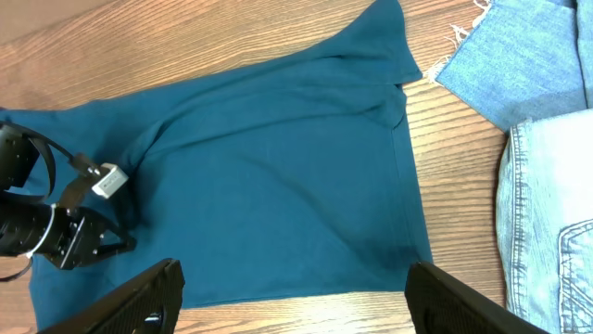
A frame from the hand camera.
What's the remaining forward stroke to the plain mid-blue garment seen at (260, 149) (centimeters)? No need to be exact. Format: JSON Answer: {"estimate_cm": 33}
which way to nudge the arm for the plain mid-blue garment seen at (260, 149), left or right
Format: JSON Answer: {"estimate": "left"}
